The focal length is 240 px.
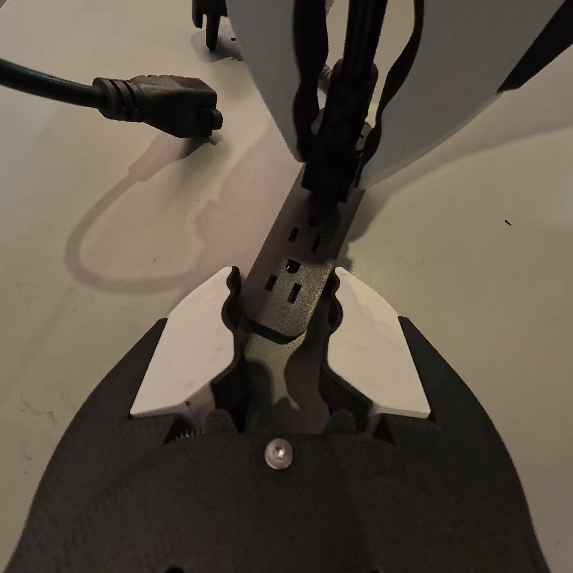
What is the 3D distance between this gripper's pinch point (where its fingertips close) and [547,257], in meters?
0.161

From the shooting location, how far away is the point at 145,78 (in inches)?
5.07

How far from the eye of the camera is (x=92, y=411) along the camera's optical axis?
6.2cm

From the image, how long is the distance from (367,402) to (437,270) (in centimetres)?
11.6

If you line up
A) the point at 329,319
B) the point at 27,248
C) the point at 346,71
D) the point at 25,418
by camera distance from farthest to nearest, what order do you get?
the point at 27,248, the point at 25,418, the point at 329,319, the point at 346,71

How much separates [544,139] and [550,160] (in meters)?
0.017

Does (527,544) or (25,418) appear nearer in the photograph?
(527,544)

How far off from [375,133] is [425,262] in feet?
0.302

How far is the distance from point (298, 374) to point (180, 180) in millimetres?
146

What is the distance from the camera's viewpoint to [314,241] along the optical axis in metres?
0.126

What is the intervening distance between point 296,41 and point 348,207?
78 mm

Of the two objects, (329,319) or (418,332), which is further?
(329,319)

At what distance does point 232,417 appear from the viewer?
0.422 feet

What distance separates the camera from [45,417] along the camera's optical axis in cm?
12.9

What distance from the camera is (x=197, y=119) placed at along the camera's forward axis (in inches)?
5.84

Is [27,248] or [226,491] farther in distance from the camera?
[27,248]

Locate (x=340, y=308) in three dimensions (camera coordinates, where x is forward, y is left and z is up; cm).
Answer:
(9.6, -2.2, -0.9)

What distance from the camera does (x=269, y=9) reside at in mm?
60

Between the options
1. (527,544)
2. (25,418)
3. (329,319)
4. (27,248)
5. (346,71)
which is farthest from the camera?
(27,248)

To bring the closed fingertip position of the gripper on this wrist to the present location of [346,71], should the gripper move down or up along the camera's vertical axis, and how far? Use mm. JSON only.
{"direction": "up", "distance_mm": 55}

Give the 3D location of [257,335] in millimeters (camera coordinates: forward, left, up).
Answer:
(138, 17, -28)

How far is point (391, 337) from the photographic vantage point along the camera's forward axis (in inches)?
3.25

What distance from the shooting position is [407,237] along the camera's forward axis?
0.152m

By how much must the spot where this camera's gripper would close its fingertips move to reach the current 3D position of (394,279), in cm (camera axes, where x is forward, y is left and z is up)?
(0.2, -6.6, -0.4)

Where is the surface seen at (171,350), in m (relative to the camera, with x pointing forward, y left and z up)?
(0.078, 0.037, -0.021)

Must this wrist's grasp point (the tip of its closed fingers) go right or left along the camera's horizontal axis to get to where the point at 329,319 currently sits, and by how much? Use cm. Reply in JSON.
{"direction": "right", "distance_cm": 2.0}

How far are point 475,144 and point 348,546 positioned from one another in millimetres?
224
